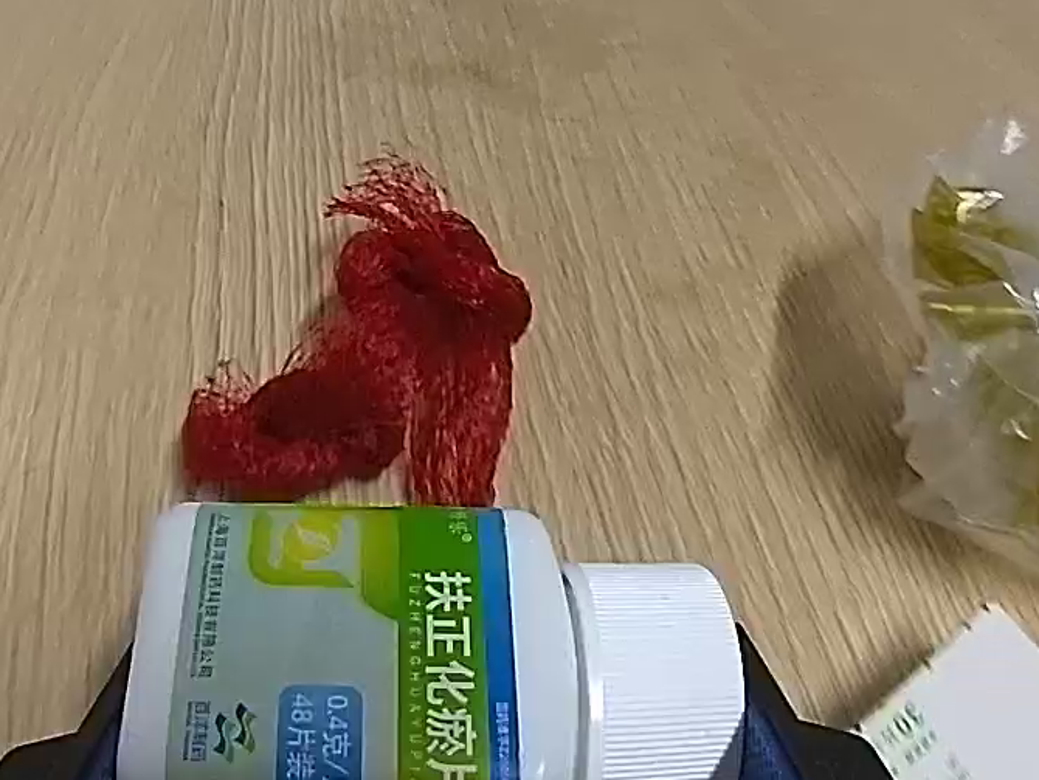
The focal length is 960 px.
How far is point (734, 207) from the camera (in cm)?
22.4
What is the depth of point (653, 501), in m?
0.167
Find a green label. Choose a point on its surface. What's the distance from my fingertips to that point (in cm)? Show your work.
Where the fingertips would meet: at (431, 672), depth ≈ 13.1 cm
Green label: at (341, 666), depth ≈ 9.0 cm
Forward = object depth - fingertip depth = 9.0 - 13.1 = -4.1 cm
Right of the fingertips ≈ -0.9 cm
Down from the fingertips ≈ -1.1 cm
Straight-line distance = √(forward² + right² + down²) = √((-4.1)² + (-0.9)² + (-1.1)²) = 4.3 cm
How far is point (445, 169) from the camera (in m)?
0.223
